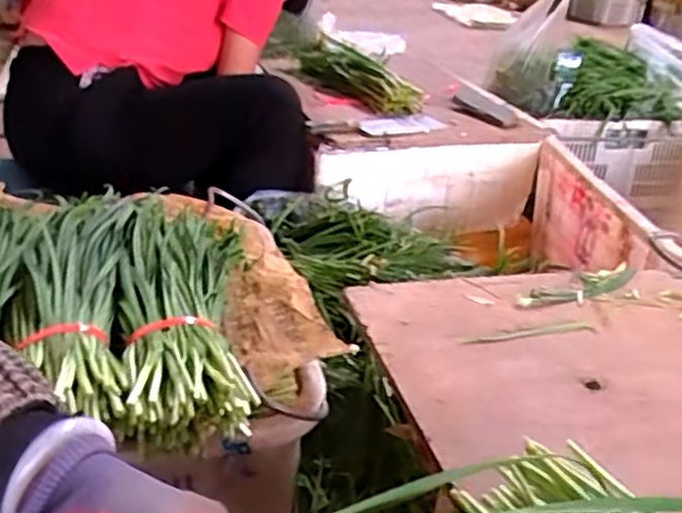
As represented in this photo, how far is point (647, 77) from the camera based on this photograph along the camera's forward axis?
5.427 ft

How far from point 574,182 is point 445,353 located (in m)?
0.781

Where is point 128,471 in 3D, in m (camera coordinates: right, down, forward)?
(-0.115, 0.117, 0.379)

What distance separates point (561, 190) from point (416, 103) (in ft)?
1.189

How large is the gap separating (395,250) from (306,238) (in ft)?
0.631

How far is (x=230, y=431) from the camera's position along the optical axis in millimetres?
624

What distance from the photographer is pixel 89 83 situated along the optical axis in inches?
54.27

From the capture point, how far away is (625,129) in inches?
65.11

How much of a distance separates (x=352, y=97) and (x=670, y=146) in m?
0.758

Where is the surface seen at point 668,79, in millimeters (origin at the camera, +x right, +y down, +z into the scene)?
(789, -427, 1679)

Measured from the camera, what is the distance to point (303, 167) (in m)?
1.349

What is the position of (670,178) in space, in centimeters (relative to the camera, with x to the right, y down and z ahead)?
(78.8, -18.7, 166.7)

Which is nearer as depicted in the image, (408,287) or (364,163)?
(408,287)

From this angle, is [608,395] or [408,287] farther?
[408,287]

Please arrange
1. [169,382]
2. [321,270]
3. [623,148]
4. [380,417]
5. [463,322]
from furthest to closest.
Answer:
1. [623,148]
2. [321,270]
3. [380,417]
4. [463,322]
5. [169,382]

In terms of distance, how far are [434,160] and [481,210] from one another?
0.212m

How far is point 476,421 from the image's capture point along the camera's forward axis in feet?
2.177

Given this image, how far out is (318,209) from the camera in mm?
1328

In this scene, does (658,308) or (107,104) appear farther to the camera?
(107,104)

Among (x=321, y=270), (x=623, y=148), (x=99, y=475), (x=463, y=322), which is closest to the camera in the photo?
(x=99, y=475)

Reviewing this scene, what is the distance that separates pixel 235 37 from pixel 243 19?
0.163 feet

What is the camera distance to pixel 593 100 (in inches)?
66.10

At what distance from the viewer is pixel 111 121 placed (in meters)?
1.429
